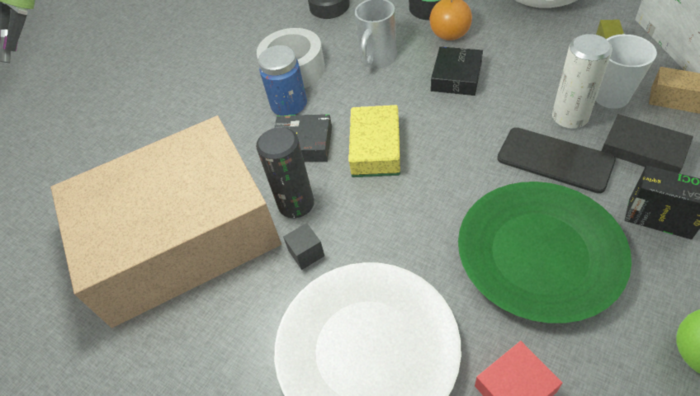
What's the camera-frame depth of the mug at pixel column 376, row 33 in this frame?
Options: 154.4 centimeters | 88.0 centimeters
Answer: 88.0 centimeters
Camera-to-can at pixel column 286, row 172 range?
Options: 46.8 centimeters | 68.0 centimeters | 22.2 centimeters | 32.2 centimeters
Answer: 68.0 centimeters
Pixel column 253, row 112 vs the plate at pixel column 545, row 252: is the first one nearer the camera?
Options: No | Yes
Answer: No
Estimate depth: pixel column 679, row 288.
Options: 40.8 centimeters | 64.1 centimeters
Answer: 64.1 centimeters
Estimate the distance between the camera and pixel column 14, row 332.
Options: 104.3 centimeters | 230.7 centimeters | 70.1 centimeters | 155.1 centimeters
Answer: 70.1 centimeters
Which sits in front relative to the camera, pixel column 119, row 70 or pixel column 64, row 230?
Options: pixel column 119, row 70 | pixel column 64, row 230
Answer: pixel column 64, row 230
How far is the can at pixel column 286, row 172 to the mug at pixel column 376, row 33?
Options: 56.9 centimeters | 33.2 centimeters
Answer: 33.2 centimeters
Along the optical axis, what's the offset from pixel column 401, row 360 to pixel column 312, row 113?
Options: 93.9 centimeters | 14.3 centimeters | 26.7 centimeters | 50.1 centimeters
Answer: 26.7 centimeters
